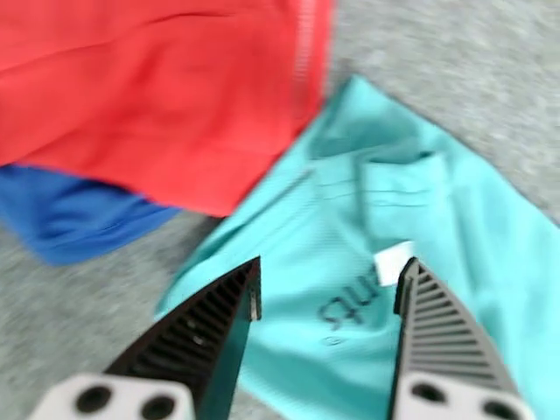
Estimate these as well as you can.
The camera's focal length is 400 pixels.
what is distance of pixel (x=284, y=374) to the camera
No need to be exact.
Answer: 18 cm.
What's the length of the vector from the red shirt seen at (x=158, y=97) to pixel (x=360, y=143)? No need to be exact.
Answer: 9 cm.
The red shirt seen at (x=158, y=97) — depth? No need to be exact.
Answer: 17 cm.
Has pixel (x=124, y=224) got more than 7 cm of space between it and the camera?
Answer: Yes.
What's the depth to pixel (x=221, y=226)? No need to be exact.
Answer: 18 cm.
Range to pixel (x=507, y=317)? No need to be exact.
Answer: 19 cm.
